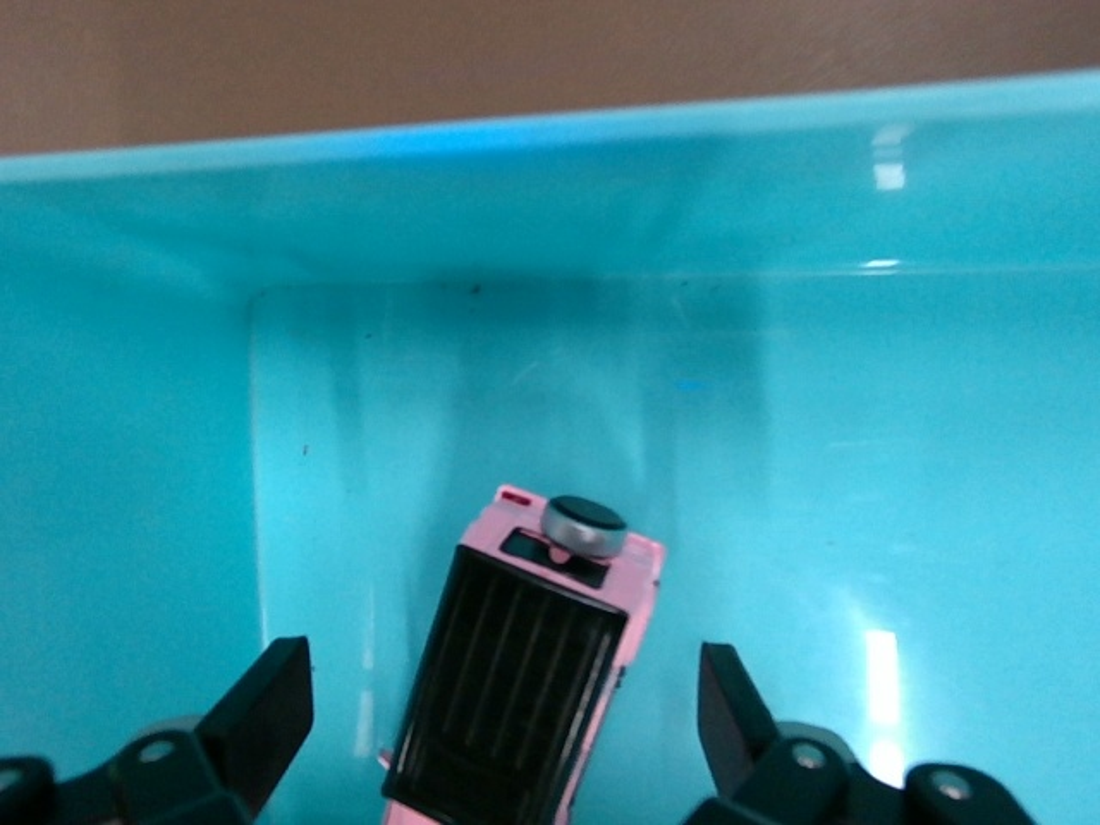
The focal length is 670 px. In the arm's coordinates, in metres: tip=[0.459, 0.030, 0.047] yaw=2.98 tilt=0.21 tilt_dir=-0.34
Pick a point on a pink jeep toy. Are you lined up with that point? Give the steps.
Pink jeep toy: at (525, 679)
Where the gripper would land: (510, 657)
Offset right in the image ~ 0.005 m
Offset up in the image ~ -0.004 m
Image right, in the arm's axes = (cos(yaw), sin(yaw)) = (cos(2.98), sin(2.98)) = (-0.987, 0.161)
Image up, in the arm's axes = (-sin(yaw), cos(yaw)) = (-0.161, -0.987)
Move = offset right * image right + offset up * image up = 0.005 * (-0.987, 0.161) + (-0.004) * (-0.161, -0.987) = (-0.004, 0.005) m
New position = tip + move = (0.459, 0.030) + (-0.004, 0.005) = (0.455, 0.035) m
Distance to move = sqrt((-0.004)**2 + 0.005**2) = 0.006 m
Lined up (within 0.02 m)? 0.006 < 0.02, so yes
